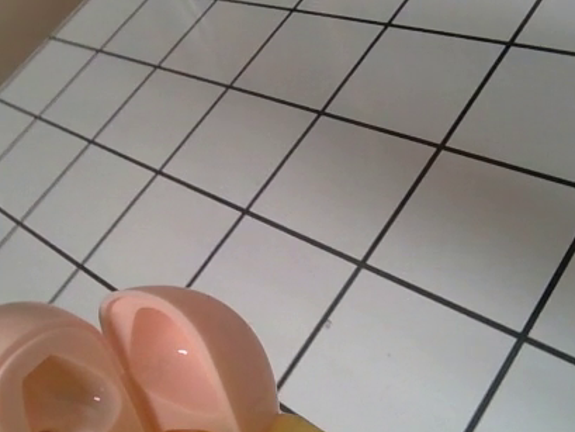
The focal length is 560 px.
In terms of distance to the camera, between the point at x=437, y=99 and the open pink case near x=108, y=379 the larger belongs to the point at x=437, y=99.
Checking the point at x=321, y=252 against the point at x=515, y=291, the one with less depth is the point at x=515, y=291.
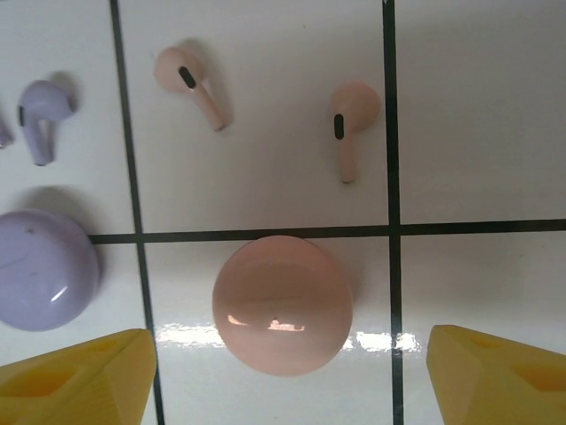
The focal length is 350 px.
In terms of distance to the camera, between the point at x=125, y=168 and the pink case near x=283, y=306 the larger belongs to the point at x=125, y=168.
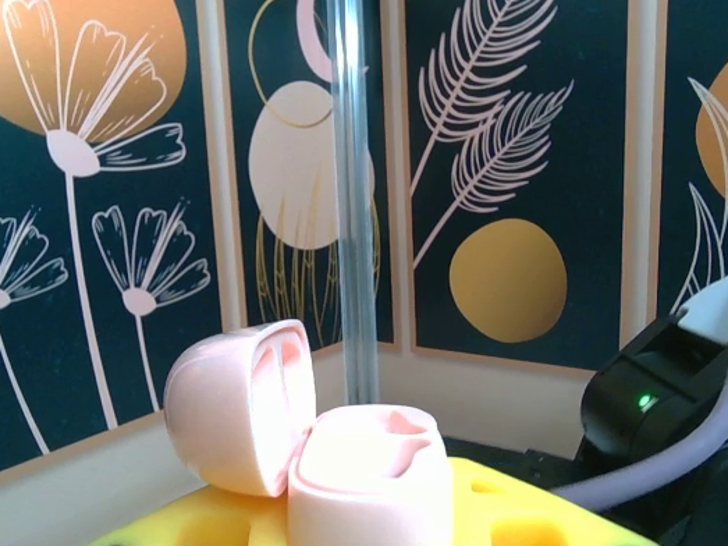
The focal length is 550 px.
In terms of distance to the camera, between the open pink case near x=369, y=493 and the point at x=109, y=468 the larger belongs to the point at x=109, y=468.
